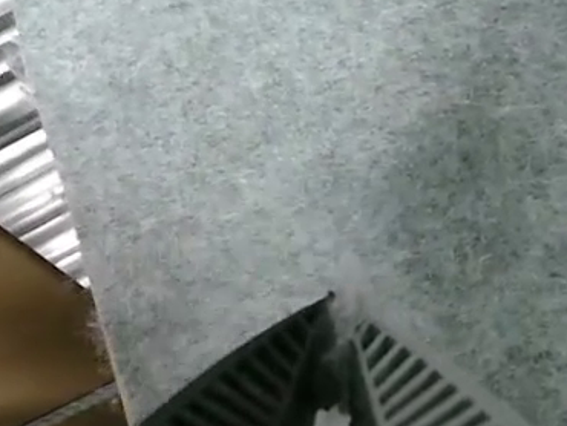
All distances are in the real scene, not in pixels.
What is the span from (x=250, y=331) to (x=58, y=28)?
0.583 feet

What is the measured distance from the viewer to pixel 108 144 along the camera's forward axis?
29.3 cm

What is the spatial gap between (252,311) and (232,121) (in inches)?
3.14

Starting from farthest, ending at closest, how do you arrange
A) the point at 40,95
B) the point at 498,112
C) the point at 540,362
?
the point at 40,95 > the point at 498,112 > the point at 540,362

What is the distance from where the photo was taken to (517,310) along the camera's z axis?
0.214 metres

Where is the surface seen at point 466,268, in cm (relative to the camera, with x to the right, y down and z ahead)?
(6.1, 1.9, 22.5)

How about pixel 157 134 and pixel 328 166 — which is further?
pixel 157 134

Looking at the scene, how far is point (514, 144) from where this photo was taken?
9.32 inches

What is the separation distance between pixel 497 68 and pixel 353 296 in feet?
0.333

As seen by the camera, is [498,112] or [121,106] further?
[121,106]

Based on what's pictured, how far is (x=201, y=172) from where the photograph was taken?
0.900 feet

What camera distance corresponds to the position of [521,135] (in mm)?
237

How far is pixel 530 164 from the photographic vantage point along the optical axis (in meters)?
0.232

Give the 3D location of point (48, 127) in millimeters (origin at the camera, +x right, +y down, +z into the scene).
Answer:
(-98, -36, 306)

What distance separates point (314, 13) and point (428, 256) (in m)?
0.119

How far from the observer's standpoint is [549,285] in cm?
21.3

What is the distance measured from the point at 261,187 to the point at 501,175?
89 mm

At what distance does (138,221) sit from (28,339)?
1.310ft

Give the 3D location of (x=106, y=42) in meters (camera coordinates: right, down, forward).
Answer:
(-0.077, -0.076, 0.317)

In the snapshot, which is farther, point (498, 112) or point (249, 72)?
point (249, 72)

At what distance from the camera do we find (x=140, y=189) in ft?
0.915

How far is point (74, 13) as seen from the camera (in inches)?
12.99

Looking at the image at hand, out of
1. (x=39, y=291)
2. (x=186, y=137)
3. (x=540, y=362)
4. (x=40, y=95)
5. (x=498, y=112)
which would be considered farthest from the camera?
(x=39, y=291)
